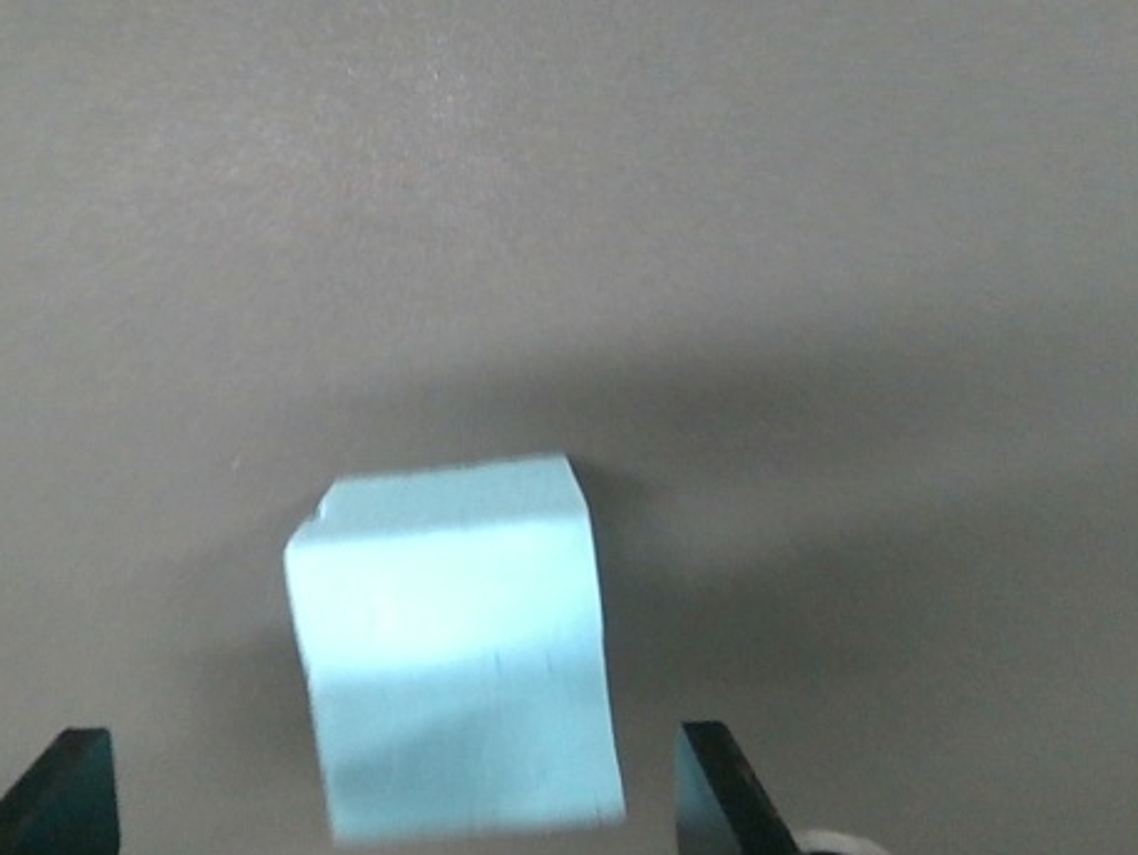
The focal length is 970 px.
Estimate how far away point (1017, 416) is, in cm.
22.6
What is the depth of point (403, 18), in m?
0.218
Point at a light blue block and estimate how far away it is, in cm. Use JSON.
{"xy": [443, 592], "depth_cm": 17.7}
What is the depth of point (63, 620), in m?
0.245
